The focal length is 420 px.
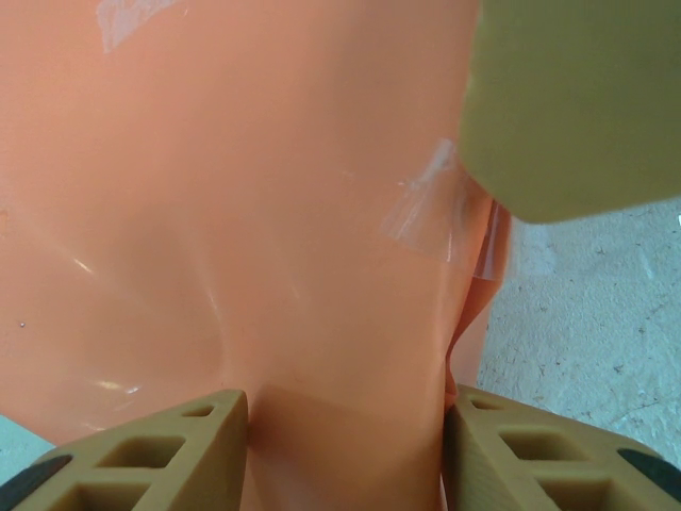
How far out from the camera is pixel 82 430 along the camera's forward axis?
0.381 feet

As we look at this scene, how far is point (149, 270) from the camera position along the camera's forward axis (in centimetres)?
11.1

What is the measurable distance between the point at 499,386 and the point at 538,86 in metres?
0.121

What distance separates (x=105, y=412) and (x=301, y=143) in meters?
0.091

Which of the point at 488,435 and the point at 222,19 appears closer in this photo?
the point at 488,435

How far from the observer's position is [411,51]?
0.281 feet

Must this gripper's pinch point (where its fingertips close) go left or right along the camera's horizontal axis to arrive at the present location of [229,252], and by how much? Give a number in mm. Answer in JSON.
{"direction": "left", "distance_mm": 26}

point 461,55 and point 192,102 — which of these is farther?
point 192,102

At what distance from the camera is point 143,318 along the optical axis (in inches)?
4.34

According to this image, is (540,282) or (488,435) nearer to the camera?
(488,435)

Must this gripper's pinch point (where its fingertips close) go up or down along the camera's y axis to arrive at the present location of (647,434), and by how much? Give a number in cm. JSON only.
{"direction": "down", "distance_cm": 1.9}

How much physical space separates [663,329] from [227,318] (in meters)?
0.125

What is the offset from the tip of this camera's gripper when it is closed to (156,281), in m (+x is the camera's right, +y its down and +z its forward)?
(-0.048, -0.027, 0.016)

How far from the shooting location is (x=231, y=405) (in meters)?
0.081

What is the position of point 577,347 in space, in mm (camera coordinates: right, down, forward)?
(76, 30, 130)

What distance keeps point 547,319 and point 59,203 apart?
0.158 m

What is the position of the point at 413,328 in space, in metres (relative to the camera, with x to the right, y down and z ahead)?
(0.015, 0.014, 0.078)

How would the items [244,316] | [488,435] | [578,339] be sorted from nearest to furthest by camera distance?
[488,435]
[244,316]
[578,339]

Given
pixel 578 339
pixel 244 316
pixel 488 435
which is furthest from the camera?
pixel 578 339

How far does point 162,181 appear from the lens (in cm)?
11.1

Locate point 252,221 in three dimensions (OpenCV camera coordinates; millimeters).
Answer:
(-19, -7, 97)

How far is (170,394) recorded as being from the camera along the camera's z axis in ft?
0.344

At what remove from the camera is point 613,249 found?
130 millimetres

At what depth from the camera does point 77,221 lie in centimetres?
12.2

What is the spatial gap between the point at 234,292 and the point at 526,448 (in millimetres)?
67

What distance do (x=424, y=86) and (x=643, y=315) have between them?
3.94 inches

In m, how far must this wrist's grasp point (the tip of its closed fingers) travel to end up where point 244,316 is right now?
0.029
